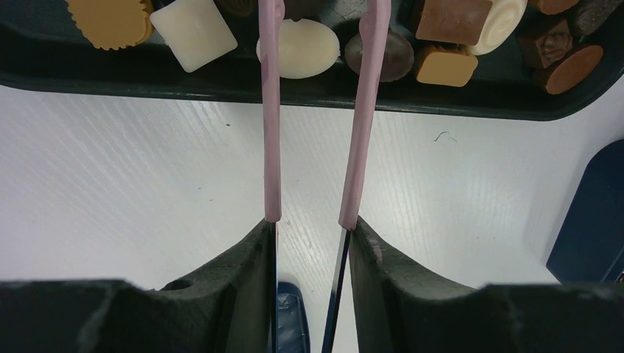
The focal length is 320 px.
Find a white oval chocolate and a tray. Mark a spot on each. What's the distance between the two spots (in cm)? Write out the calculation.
White oval chocolate: pixel (308, 40), depth ≈ 14.7 cm
Tray: pixel (51, 62), depth ≈ 13.5 cm
Gap across the image ≈ 11.1 cm
Depth gap = 14.7 − 13.5 = 1.2 cm
Total distance = √(gap across the image² + depth gap²) = √(11.1² + 1.2²) = 11.2 cm
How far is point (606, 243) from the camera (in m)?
0.27
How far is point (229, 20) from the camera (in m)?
0.14
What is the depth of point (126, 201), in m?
0.20
